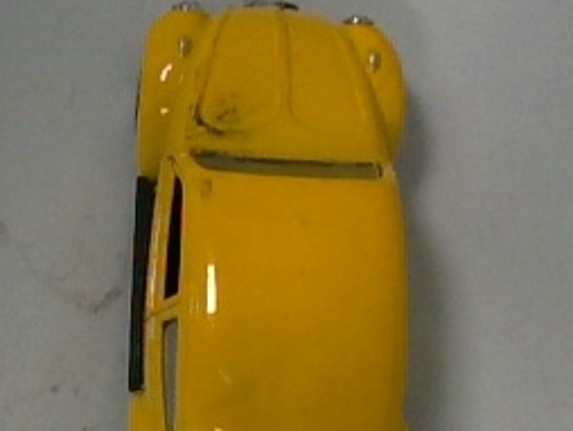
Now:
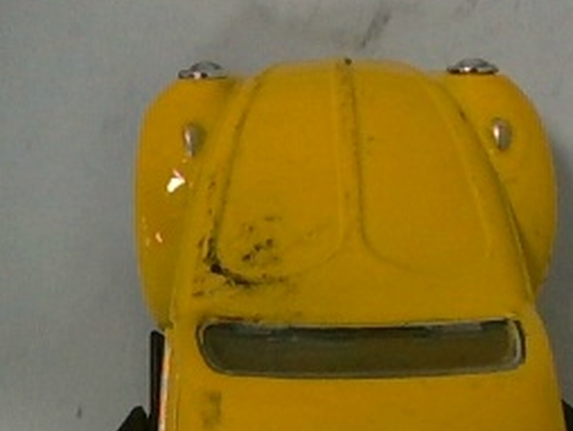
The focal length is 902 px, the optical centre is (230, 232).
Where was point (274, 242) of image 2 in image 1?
moved
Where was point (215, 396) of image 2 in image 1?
moved
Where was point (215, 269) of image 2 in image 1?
moved
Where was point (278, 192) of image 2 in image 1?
moved
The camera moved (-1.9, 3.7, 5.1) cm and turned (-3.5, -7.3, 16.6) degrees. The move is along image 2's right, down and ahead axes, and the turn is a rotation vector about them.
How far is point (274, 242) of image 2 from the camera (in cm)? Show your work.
Match in image 1: it moved, so can't triangulate
Depth ≈ 8.9 cm
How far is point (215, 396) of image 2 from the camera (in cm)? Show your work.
Match in image 1: it moved, so can't triangulate
Depth ≈ 8.1 cm
